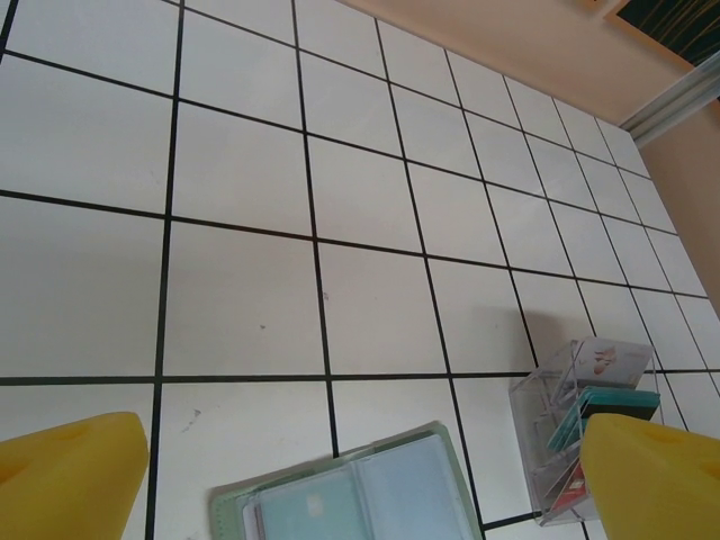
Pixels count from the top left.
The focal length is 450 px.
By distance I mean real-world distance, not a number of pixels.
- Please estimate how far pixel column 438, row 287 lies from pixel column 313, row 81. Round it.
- It comes to 0.21 meters.
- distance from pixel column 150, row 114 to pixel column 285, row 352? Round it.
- Just about 0.18 meters.
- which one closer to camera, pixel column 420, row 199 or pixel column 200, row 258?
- Closer: pixel column 200, row 258
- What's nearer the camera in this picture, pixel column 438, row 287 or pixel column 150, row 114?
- Pixel column 150, row 114 is nearer.
